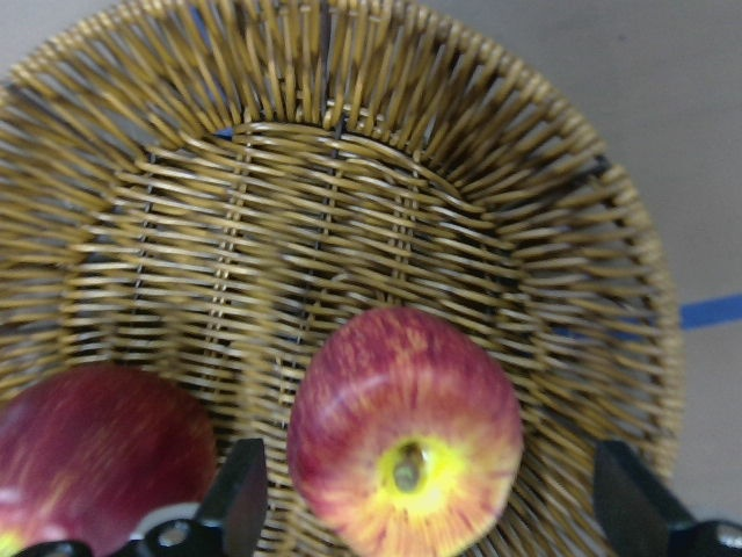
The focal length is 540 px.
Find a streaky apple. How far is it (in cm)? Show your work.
Pixel: (406, 440)
Opposite edges: (312, 361), (499, 517)
Size in the image = √((499 - 312)² + (517 - 361)²) = 244 px
True size ≈ 7.8 cm
Distance from the camera = focal length · true size / size in the image = 540 · 7.8 / 244 = 17.3 cm
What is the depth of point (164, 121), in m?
0.20
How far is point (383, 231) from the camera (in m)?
0.21
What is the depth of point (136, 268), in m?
0.22
